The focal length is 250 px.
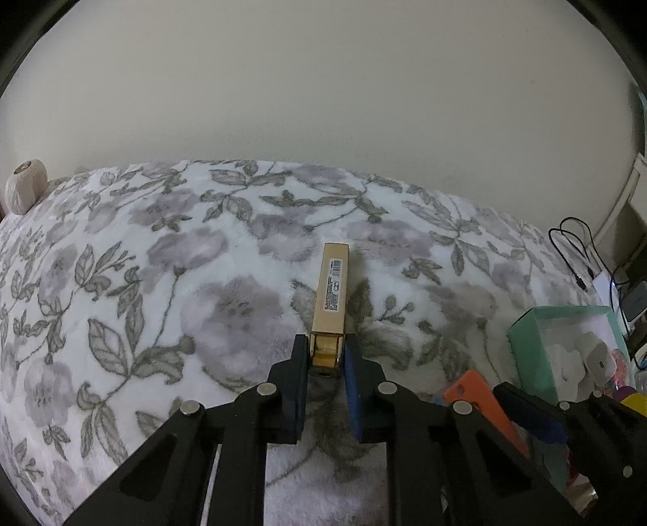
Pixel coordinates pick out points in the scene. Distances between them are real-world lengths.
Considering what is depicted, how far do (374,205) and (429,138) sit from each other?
139 mm

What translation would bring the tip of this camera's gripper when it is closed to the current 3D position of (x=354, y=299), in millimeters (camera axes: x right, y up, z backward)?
(20, 22, -20)

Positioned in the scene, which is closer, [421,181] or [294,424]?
[294,424]

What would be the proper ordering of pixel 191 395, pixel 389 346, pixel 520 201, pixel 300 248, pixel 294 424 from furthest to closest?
pixel 520 201
pixel 300 248
pixel 389 346
pixel 191 395
pixel 294 424

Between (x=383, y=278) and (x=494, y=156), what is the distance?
271 millimetres

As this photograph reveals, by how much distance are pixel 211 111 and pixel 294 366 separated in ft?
1.050

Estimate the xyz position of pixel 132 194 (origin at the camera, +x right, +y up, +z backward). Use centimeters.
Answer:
(-21.0, 9.3, -20.5)

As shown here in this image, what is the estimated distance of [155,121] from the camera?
0.245 m

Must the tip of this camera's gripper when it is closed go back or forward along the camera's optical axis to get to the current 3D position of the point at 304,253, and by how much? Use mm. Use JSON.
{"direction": "forward", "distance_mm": 41}

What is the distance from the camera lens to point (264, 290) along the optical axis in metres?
0.148

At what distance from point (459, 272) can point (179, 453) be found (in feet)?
0.677

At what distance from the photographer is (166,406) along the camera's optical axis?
0.313ft

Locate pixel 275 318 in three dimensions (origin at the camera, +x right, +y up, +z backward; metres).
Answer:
(-0.026, -0.023, -0.137)

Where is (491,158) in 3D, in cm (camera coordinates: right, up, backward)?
(23.1, 16.3, -25.4)

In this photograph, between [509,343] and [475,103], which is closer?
[509,343]

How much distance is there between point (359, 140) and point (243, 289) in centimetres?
23.2

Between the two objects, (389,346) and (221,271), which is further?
(221,271)

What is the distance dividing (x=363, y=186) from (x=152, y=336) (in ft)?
0.746

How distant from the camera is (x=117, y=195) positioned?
0.666 feet

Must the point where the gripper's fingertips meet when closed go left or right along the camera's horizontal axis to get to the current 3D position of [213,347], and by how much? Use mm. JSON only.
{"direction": "left", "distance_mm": 58}

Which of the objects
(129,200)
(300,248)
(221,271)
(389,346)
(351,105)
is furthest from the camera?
(351,105)

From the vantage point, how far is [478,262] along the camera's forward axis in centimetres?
19.0

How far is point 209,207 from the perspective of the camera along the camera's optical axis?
195 millimetres

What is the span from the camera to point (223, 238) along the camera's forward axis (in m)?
0.173

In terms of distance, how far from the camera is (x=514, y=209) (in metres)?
0.301

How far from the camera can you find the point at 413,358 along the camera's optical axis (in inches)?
5.11

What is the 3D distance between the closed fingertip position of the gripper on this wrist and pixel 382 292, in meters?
0.053
